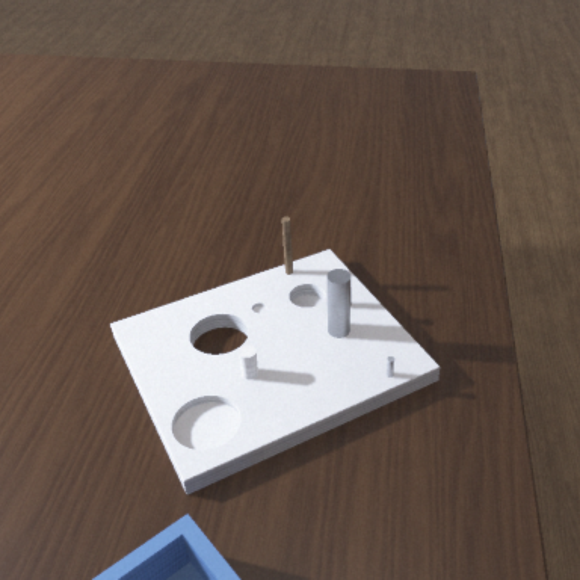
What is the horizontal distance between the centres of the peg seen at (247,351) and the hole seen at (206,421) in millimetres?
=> 47 millimeters
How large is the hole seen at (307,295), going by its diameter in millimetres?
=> 28 millimeters
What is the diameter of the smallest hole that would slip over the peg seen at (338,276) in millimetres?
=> 16 millimeters
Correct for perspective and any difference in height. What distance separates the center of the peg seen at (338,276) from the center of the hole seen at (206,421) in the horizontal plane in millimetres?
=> 117 millimeters
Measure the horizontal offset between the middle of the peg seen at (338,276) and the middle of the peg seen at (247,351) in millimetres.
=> 73 millimeters
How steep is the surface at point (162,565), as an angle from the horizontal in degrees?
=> 90°
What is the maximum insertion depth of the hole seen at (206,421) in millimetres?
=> 7 millimeters
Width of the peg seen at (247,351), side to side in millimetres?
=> 11 millimeters
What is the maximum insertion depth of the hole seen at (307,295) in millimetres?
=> 11 millimeters
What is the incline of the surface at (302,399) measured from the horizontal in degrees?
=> 0°
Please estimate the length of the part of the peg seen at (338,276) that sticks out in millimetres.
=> 50 millimeters
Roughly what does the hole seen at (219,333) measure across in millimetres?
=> 42 millimeters
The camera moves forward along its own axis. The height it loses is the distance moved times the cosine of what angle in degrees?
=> 50°
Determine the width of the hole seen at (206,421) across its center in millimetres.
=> 43 millimeters
